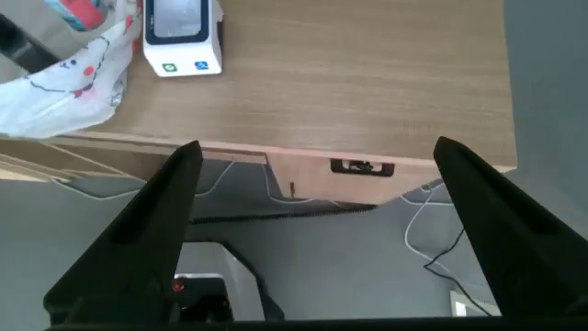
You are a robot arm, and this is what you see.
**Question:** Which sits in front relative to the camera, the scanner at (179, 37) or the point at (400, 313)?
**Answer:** scanner at (179, 37)

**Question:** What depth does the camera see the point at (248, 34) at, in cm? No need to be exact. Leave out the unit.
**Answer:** 46

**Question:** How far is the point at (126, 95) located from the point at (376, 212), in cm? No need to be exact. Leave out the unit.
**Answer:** 90

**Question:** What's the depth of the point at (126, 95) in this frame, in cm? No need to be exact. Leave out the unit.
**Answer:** 43

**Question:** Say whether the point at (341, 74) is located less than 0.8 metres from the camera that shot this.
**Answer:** Yep.

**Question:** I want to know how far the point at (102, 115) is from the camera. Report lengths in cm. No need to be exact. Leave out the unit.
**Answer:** 41

